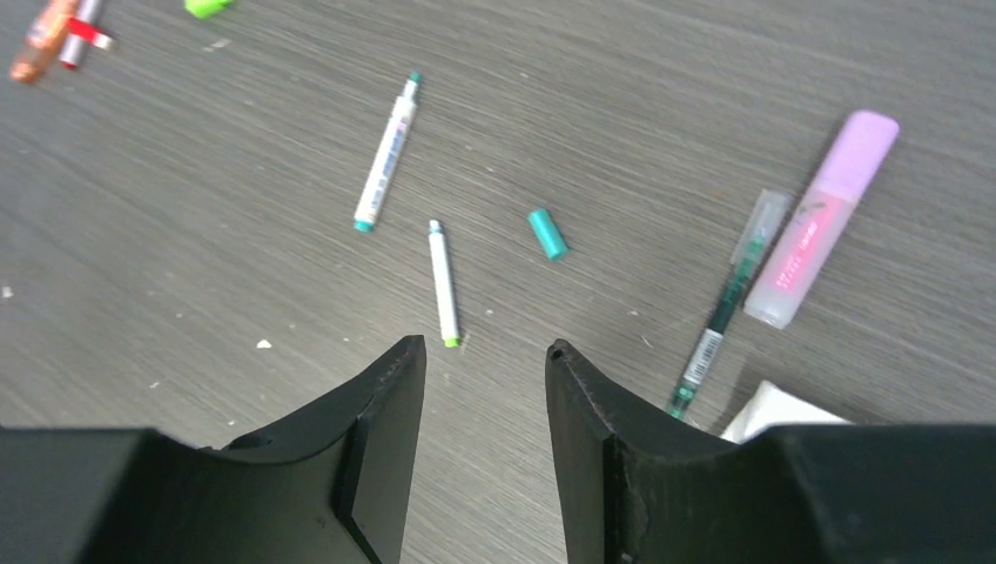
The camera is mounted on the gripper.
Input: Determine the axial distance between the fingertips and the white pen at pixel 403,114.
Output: 22.4 cm
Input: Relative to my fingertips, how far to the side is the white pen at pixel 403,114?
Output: 5.5 cm left
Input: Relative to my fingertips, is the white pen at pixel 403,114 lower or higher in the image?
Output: higher
